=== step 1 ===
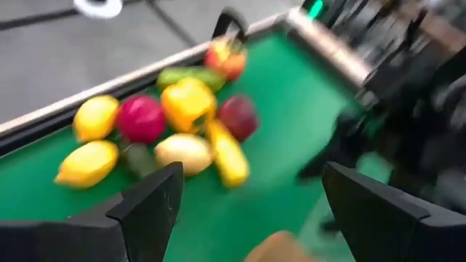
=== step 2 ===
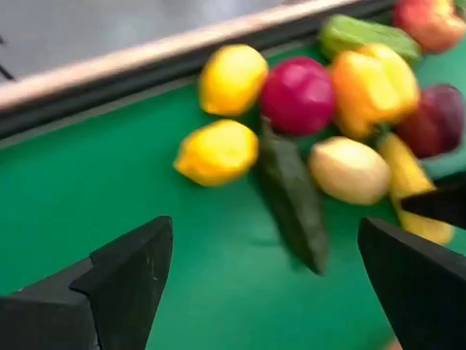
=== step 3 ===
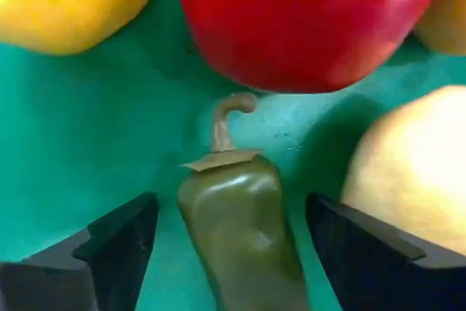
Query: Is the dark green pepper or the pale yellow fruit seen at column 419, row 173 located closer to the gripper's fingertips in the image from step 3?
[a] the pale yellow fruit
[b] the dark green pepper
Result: [b] the dark green pepper
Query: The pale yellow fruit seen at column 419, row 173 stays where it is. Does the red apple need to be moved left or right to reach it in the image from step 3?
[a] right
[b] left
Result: [a] right
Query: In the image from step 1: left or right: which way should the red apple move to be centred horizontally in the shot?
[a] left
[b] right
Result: [b] right
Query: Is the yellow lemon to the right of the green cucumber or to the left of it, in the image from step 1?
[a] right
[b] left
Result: [b] left
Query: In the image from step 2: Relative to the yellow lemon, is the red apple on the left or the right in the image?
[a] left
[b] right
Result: [b] right
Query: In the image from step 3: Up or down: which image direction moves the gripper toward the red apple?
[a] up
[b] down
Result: [a] up
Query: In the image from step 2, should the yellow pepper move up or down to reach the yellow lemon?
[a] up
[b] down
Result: [b] down
